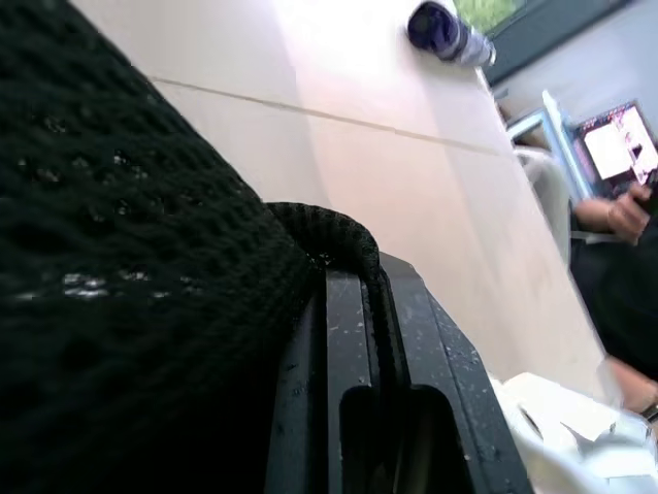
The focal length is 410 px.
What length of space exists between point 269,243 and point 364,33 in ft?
1.124

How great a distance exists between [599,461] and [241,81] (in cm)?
22.0

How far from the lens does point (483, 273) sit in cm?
35.4

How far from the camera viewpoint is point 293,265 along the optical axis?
0.229ft

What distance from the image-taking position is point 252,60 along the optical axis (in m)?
0.230

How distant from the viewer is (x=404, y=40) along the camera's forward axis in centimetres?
41.5

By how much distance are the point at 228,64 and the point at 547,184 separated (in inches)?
24.82

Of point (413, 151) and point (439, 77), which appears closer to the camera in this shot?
point (413, 151)

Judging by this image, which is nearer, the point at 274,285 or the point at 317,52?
the point at 274,285

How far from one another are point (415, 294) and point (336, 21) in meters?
0.314

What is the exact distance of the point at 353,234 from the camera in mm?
81

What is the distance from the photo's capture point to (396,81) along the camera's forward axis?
36.5 centimetres

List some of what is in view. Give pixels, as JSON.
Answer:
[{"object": "mesh fabric", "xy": [123, 237]}]

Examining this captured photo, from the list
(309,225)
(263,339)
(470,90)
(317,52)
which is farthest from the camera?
(470,90)

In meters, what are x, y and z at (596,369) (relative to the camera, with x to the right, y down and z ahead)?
(0.325, 0.149, 0.486)

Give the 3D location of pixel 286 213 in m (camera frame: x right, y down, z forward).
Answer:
(-0.009, -0.007, 0.086)

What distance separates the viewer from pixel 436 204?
33.8 cm

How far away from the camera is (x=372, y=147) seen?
11.54 inches
